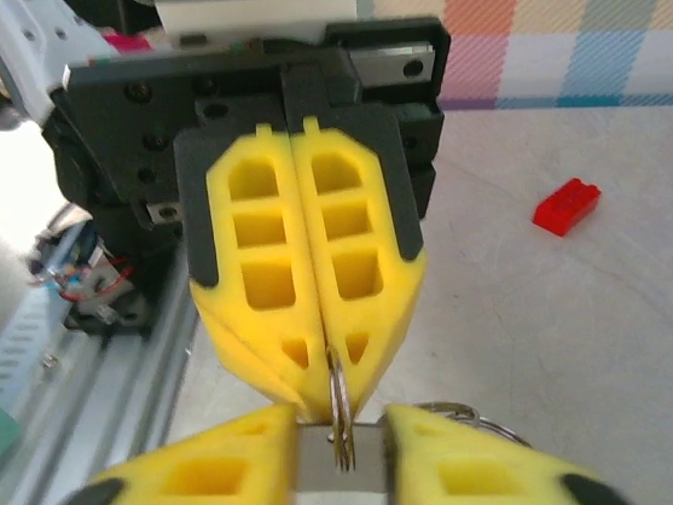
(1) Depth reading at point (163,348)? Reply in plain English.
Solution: Roughly 0.346 meters.
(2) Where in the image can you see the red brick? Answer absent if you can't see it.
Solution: (568,207)
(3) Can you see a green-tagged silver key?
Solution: no
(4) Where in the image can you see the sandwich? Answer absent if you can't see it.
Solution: absent
